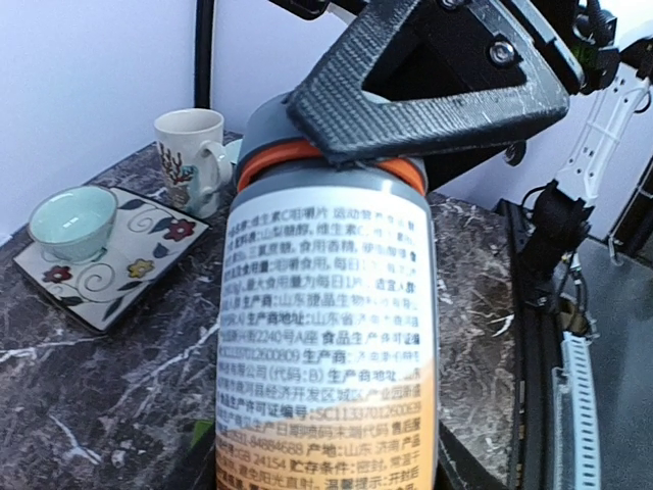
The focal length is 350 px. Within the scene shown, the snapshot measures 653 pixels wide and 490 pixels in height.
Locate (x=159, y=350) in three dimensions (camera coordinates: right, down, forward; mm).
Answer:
(-158, 103, 314)

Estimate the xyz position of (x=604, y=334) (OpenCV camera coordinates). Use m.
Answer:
(0.434, 0.132, 0.396)

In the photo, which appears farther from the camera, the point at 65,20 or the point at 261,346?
the point at 65,20

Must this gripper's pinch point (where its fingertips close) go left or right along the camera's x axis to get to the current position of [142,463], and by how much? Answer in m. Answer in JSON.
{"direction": "left", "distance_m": 0.148}

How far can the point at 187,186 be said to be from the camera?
432 millimetres

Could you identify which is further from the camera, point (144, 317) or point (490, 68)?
point (144, 317)

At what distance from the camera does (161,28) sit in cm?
57.2

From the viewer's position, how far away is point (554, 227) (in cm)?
40.4

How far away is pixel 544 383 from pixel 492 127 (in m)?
0.392

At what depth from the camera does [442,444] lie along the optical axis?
0.078 metres

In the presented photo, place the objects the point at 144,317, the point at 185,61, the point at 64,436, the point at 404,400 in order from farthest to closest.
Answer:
the point at 185,61, the point at 144,317, the point at 64,436, the point at 404,400

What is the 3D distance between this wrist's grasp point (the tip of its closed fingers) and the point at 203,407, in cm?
23.2

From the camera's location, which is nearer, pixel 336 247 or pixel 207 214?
pixel 336 247

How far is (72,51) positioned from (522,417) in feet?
2.630

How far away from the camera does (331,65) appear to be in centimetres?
6.5

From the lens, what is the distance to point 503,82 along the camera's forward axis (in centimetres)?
7.9

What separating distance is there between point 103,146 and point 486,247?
707mm

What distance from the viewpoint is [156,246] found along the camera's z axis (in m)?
0.412

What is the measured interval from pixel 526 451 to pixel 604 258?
0.508 meters

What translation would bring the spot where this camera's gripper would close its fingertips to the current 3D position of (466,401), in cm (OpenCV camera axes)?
(15.0, 10.4, 22.1)

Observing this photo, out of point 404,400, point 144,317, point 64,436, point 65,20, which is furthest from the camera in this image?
point 65,20

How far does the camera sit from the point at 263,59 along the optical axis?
0.690 m

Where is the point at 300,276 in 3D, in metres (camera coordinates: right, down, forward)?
(-0.003, 0.005, 0.064)

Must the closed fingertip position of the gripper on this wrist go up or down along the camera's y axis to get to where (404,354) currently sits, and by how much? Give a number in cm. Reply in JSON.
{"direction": "up", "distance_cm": 3.3}

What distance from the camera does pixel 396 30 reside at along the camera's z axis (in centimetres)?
6.9

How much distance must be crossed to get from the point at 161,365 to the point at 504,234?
0.565 m

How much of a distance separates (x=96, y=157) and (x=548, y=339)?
2.616ft
